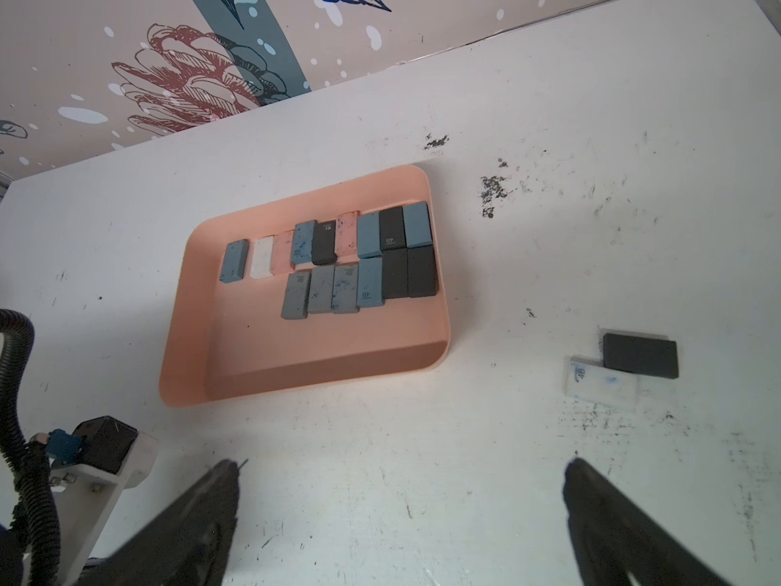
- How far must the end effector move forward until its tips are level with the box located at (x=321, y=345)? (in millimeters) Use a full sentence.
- Projected onto the approach axis, the distance from the fingertips to the box located at (x=321, y=345) comes to 198 millimeters.
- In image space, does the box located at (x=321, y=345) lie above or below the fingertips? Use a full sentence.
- The box located at (x=321, y=345) appears above the fingertips in the camera image.
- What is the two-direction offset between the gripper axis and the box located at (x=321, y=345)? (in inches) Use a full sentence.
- The alignment correction needed for the box located at (x=321, y=345) in gripper coordinates is 3.1 inches left and 3.8 inches down.
